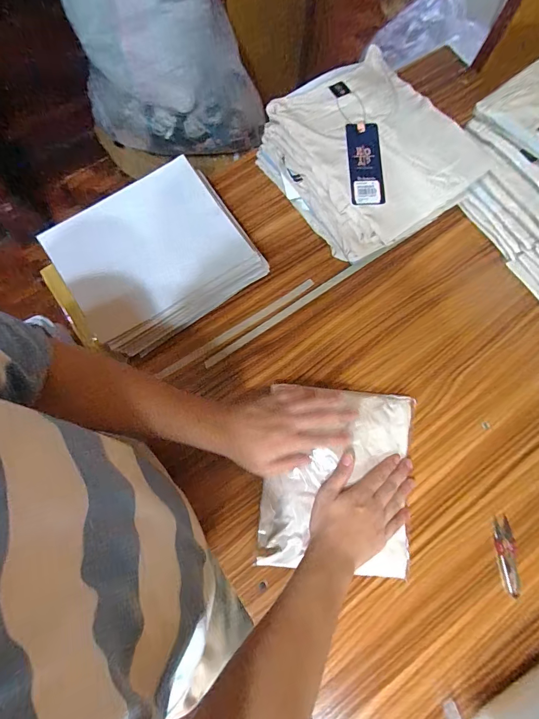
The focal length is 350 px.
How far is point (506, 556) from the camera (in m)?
0.504
